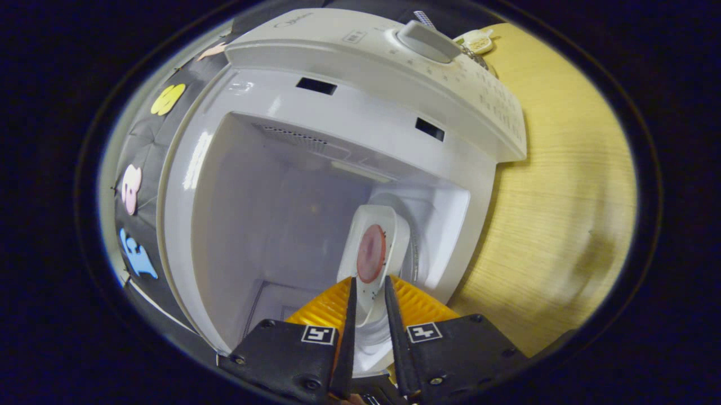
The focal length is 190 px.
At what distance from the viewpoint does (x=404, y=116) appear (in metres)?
0.10

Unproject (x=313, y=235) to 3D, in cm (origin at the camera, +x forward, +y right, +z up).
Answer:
(32.7, -9.0, -6.2)

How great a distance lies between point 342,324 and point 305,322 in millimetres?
18

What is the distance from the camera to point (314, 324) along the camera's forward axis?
67 millimetres

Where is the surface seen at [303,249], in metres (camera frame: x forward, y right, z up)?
(0.323, -0.111, -0.092)

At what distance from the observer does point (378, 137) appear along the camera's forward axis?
0.10 metres

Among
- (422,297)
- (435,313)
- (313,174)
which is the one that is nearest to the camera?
(435,313)

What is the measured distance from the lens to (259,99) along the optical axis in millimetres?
77

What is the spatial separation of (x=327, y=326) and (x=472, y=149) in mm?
166

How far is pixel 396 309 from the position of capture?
0.275 ft

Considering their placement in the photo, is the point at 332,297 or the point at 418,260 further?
the point at 418,260

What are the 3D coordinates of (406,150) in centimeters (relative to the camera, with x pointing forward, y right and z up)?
(10.5, 2.8, 4.0)

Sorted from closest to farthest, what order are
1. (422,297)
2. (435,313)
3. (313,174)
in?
(435,313)
(422,297)
(313,174)

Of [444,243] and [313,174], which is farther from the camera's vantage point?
[313,174]

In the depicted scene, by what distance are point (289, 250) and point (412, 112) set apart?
31.9cm

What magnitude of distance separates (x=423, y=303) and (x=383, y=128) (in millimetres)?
121

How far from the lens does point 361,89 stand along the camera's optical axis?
0.09 meters

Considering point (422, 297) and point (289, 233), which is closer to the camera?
point (422, 297)

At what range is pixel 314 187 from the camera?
31.4cm

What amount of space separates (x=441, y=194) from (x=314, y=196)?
0.23m

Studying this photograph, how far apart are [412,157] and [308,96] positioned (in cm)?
7.8

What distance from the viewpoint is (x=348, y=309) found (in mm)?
85

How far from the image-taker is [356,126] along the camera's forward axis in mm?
96
